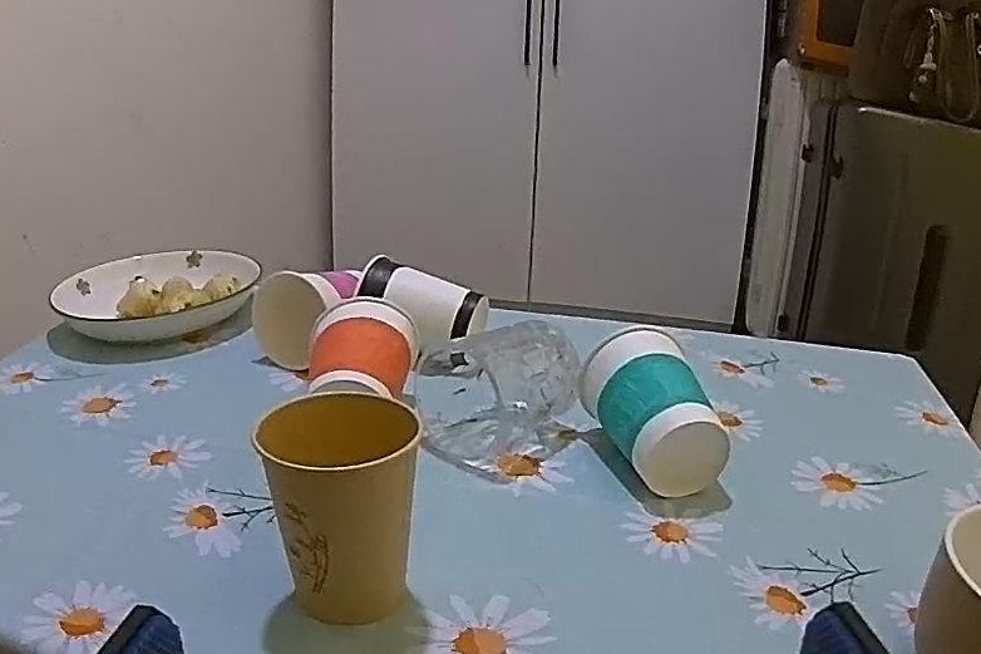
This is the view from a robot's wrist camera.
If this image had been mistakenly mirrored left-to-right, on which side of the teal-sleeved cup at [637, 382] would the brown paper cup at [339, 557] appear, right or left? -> right
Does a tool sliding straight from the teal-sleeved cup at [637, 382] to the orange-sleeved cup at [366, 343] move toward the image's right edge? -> no
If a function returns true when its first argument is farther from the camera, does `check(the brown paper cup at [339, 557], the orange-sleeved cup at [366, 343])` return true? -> no
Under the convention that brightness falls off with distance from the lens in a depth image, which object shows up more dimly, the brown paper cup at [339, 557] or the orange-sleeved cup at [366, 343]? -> the orange-sleeved cup
